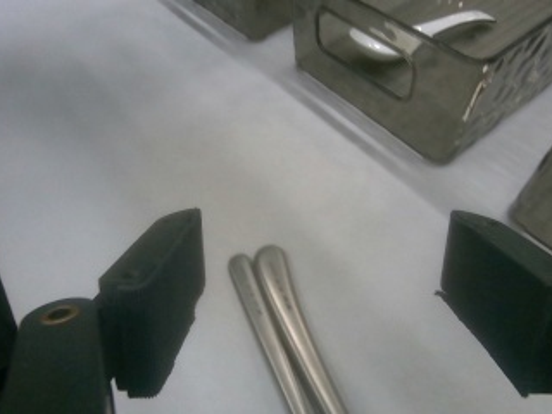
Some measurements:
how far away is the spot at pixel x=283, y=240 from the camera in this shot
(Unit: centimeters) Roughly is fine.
~21 cm.

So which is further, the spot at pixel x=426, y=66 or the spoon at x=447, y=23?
The spoon at x=447, y=23.

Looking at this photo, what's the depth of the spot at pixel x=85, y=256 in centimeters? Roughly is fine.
~22 cm.

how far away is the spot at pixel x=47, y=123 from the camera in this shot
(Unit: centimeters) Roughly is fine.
~29 cm.

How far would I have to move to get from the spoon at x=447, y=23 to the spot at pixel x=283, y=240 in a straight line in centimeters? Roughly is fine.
~23 cm.

